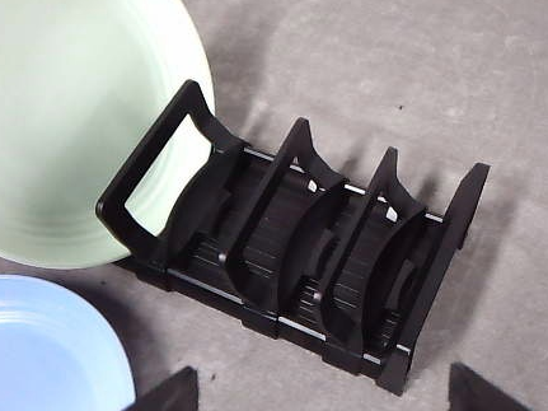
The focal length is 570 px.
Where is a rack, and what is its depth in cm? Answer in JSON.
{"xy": [368, 266], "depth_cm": 35.4}
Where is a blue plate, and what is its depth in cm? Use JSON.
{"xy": [14, 365], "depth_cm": 35.6}
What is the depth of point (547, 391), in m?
0.331
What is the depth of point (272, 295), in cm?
33.8
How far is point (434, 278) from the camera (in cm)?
28.5
